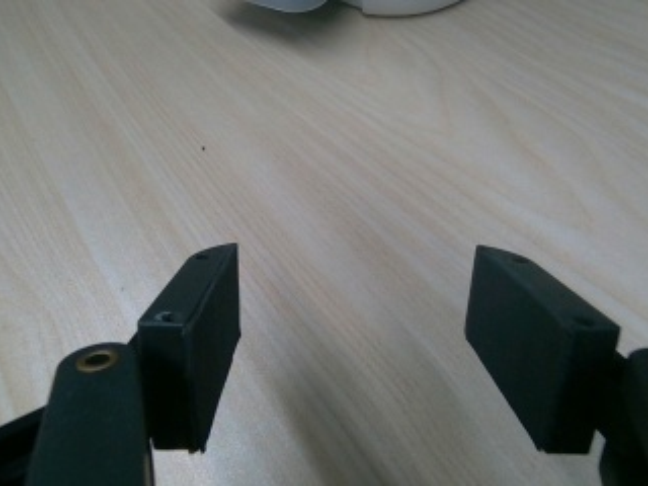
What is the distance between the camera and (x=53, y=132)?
0.599 feet

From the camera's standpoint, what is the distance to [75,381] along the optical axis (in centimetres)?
5.9

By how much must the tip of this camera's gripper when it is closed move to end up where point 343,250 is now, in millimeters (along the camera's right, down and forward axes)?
(1, -4, 30)

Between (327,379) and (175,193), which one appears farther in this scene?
(175,193)

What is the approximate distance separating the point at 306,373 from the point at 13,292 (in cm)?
10.5

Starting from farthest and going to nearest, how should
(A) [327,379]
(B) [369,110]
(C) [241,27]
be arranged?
(C) [241,27] > (B) [369,110] > (A) [327,379]

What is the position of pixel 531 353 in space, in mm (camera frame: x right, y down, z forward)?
(35, 18, 74)

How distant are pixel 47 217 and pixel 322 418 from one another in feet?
0.410

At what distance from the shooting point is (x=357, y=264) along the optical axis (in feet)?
0.458

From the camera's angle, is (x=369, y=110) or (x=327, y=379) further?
(x=369, y=110)

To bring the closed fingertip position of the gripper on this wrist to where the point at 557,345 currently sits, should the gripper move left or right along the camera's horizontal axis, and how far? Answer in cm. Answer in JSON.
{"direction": "right", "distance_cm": 3.0}

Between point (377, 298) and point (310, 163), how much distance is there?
2.28 inches

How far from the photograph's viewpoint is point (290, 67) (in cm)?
18.8

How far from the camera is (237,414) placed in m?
0.120

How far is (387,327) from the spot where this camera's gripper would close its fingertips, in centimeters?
2.8

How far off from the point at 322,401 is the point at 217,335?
0.052 metres

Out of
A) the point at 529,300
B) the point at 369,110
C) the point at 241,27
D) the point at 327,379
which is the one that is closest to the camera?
the point at 529,300

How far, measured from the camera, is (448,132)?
0.163m

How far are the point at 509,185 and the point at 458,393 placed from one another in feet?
0.237

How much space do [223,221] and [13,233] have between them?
8.0 cm

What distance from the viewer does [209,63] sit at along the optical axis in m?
0.195

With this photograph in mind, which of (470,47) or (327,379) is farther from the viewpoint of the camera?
(470,47)

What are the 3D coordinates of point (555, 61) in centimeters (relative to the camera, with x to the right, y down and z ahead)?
(9.1, -7.2, 17.5)

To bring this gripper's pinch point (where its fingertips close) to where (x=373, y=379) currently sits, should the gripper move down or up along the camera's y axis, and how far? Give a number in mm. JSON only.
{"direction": "down", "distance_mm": 31}

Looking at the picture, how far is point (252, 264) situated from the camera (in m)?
0.143

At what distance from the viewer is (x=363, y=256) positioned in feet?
0.463

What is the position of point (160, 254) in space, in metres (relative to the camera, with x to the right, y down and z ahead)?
(-0.055, 0.004, 0.148)
